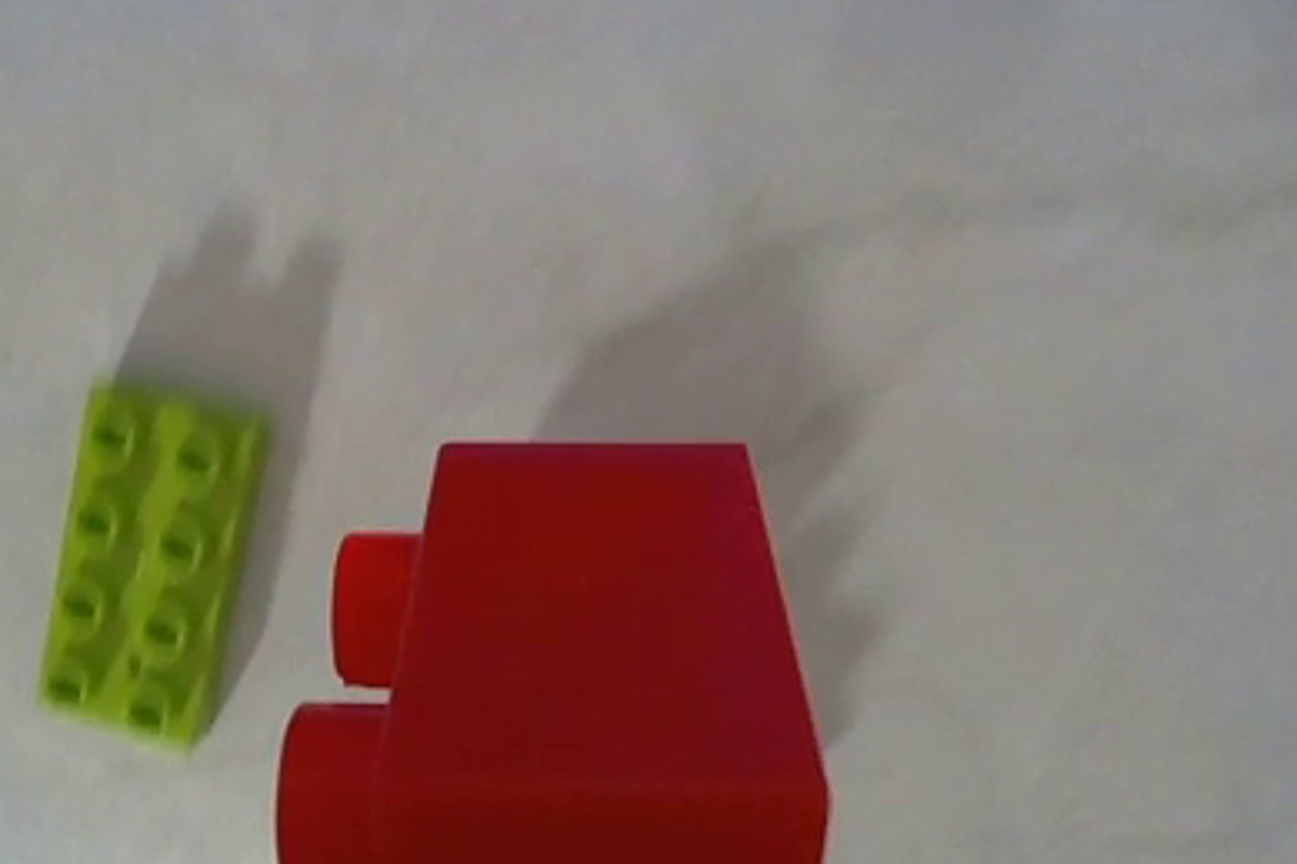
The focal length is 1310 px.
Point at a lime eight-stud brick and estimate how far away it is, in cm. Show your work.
Position in the image: (168, 472)
Opposite edges: (118, 721), (182, 400)
Apparent span = sqrt((182 - 118)**2 + (721 - 400)**2) = 327 px
True span ~ 6.0 cm
Distance = focal length * true span / apparent span = 1310 * 6.0 / 327 = 24.0 cm
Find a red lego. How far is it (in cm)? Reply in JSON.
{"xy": [575, 815], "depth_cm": 6.0}
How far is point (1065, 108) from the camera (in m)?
0.21
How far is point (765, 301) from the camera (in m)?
0.22
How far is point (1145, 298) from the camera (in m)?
0.21
